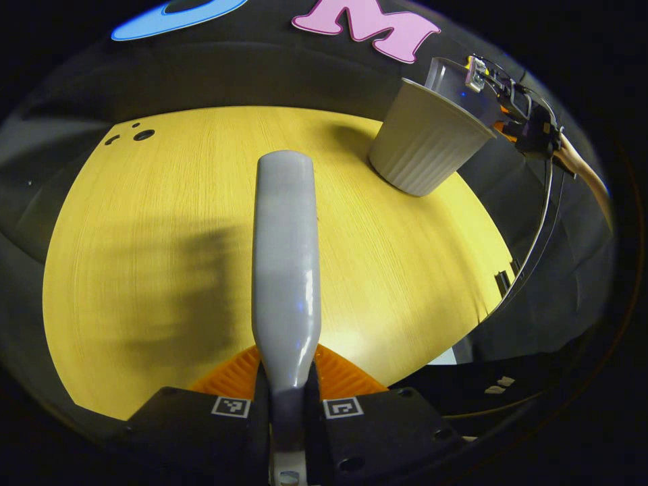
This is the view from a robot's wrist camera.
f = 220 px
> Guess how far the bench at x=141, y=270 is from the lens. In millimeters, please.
189 mm
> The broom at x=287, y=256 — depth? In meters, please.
0.100 m
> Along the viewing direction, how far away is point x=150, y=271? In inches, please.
7.6 in
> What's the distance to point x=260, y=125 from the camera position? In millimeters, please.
398 mm
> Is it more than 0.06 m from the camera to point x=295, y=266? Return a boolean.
true
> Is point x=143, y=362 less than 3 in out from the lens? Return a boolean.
false
